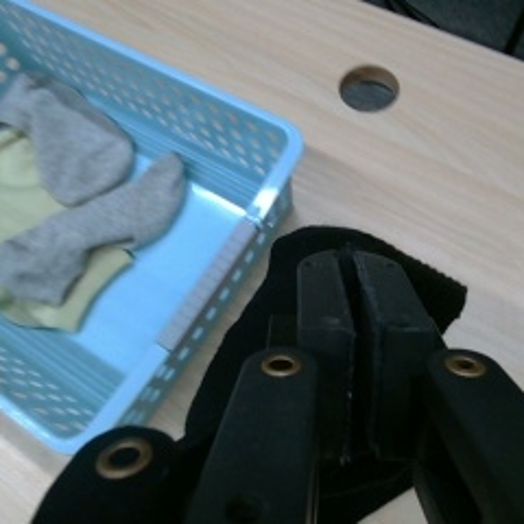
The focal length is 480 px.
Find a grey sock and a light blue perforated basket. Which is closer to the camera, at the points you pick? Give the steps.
Grey sock: at (81, 145), depth ≈ 37.1 cm
Light blue perforated basket: at (75, 385), depth ≈ 31.1 cm
Comparison: 31.1 < 37.1
Closer: light blue perforated basket
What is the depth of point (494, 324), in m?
0.314
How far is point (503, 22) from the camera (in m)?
1.238
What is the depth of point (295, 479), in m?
0.051
